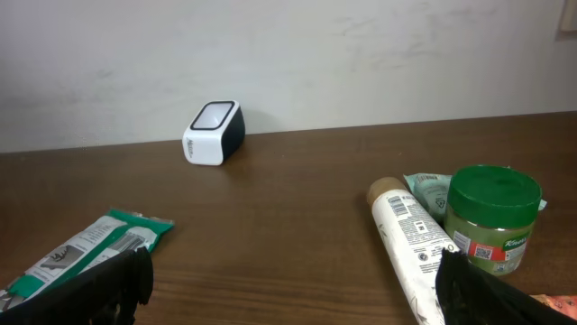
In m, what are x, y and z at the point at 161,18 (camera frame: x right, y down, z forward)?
(-0.247, -0.284, 0.579)

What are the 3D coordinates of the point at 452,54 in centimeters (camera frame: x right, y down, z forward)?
(30.4, -19.5, 53.0)

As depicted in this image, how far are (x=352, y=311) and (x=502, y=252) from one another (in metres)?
0.139

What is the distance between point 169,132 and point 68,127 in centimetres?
28.4

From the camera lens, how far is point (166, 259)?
0.355m

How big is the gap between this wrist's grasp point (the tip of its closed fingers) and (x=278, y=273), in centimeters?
23.4

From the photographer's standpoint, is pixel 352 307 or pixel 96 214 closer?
pixel 352 307

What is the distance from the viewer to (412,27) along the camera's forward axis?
0.519 meters

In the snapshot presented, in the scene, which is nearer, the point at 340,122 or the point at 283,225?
the point at 283,225

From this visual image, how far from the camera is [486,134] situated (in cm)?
51.2

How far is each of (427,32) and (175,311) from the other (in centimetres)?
57.4

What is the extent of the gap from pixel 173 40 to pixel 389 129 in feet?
1.552

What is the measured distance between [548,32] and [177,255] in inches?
26.84

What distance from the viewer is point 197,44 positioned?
592 millimetres

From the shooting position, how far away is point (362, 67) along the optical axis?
56.3 centimetres

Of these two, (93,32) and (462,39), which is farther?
(93,32)

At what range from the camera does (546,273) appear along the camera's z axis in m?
0.266

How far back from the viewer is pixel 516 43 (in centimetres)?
50.7

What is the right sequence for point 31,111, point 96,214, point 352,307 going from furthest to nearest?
1. point 31,111
2. point 96,214
3. point 352,307

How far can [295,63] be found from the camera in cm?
58.0

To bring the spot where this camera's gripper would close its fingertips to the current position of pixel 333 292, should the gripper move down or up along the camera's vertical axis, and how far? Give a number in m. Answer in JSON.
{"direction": "down", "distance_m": 0.092}

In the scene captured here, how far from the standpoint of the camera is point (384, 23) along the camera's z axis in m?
0.522

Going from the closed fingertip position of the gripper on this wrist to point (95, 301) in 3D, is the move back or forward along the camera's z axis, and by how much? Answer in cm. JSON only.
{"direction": "back", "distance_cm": 2.0}

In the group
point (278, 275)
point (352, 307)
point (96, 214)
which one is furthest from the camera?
point (96, 214)

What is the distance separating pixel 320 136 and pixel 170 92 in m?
0.348

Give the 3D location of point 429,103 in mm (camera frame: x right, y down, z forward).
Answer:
(285, -115, 577)

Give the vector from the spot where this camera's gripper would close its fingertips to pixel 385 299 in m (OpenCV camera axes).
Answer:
(0.091, 0.091, 0.172)
